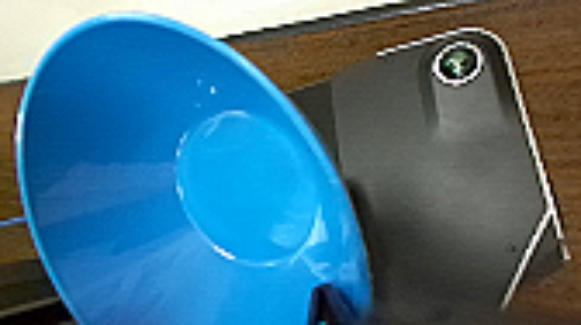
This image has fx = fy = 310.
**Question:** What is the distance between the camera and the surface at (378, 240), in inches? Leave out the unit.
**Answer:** 16.2

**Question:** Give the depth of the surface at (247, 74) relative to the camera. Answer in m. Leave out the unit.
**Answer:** 0.120

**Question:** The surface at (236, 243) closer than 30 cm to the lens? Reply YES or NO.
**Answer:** YES

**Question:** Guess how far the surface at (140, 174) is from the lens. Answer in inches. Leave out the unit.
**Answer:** 7.6

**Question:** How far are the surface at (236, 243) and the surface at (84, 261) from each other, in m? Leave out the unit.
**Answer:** 0.095

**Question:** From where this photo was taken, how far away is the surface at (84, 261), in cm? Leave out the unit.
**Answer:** 19.6

